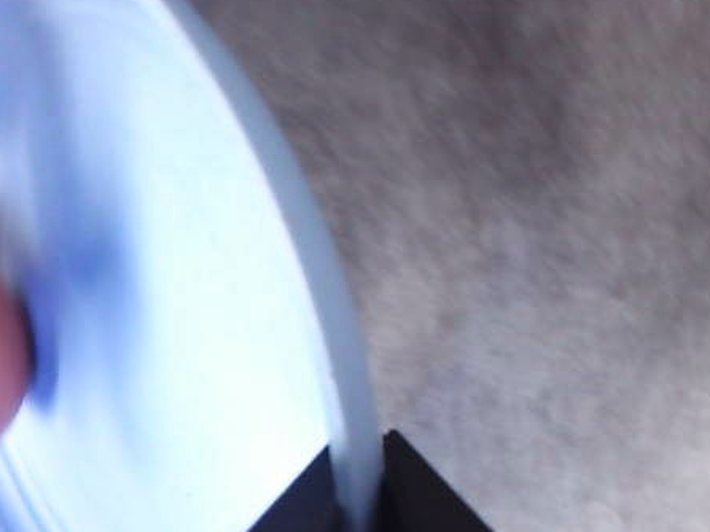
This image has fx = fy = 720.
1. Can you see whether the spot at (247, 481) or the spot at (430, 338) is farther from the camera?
spot at (430, 338)
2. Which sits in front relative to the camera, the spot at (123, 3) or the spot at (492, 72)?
spot at (123, 3)
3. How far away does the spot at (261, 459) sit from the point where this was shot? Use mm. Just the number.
140
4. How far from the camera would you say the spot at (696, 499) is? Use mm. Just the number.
166
